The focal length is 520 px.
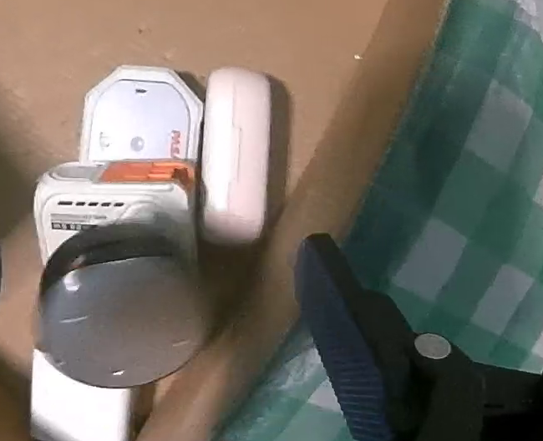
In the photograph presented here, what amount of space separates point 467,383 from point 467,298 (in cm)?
19.0

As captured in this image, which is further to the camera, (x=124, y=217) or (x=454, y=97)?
(x=454, y=97)

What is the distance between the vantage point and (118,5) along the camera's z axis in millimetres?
224

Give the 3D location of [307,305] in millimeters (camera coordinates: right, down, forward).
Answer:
(8, 19, 114)

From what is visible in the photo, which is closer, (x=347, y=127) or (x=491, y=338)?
(x=347, y=127)

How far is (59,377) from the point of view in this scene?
0.216 meters

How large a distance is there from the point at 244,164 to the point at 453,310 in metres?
0.137

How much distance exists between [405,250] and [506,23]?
0.119 m

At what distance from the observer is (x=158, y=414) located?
0.223m

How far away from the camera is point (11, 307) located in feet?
0.769

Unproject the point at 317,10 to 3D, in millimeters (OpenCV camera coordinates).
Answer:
(24, -97, 230)

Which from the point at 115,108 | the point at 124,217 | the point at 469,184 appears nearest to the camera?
the point at 124,217

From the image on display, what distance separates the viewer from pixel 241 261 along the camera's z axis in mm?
236

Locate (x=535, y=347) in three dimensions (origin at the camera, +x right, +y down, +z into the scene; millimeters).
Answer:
(156, 80, 268)

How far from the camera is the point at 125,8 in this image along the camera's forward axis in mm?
225

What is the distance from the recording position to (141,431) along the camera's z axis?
231 millimetres

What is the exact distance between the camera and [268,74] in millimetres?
232

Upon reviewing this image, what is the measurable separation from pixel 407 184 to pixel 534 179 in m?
0.077

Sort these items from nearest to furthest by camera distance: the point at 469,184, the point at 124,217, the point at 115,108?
the point at 124,217 < the point at 115,108 < the point at 469,184

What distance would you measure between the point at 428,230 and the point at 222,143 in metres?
0.108

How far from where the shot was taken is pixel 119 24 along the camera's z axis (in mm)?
225

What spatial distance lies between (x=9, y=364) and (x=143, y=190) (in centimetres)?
13.3

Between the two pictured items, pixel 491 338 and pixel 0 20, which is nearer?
pixel 0 20
